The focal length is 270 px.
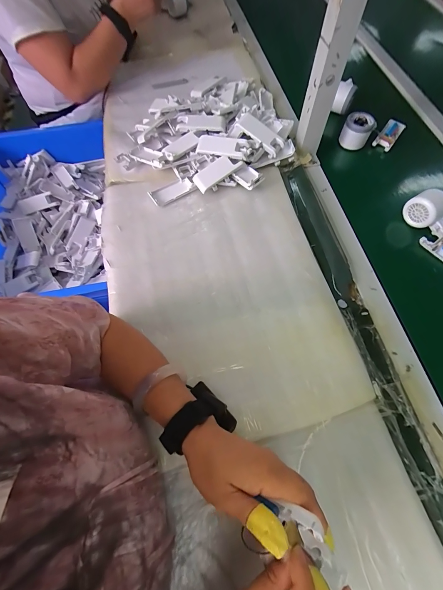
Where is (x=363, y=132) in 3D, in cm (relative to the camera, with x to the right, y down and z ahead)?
(30.2, -34.4, 56.4)

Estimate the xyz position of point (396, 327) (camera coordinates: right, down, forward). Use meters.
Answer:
(0.276, 0.051, 0.418)

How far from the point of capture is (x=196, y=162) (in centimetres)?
52.6

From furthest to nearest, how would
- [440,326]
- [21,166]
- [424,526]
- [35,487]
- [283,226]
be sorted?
[21,166] → [440,326] → [283,226] → [424,526] → [35,487]

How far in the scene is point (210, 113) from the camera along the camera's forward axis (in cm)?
56.9

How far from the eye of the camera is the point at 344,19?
1.276 feet

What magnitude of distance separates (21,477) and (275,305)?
344 millimetres

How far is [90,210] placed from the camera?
0.715m

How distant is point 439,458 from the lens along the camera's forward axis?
340 mm

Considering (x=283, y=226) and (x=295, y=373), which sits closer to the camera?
(x=295, y=373)

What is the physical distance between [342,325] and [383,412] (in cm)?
12.7

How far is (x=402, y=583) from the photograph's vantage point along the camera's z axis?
0.952ft

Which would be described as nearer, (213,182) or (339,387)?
(339,387)

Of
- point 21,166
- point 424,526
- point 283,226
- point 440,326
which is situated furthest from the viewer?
point 21,166

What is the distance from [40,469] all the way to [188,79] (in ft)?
2.725

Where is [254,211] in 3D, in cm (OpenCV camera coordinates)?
(6.2, -15.7, 50.0)

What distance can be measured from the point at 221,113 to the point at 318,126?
203mm

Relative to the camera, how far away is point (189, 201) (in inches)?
20.33

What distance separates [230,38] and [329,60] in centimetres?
57.8

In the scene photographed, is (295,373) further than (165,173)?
No

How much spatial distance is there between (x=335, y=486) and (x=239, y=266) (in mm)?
328

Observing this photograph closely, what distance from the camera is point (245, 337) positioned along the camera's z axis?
15.88 inches

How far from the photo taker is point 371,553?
0.994 feet
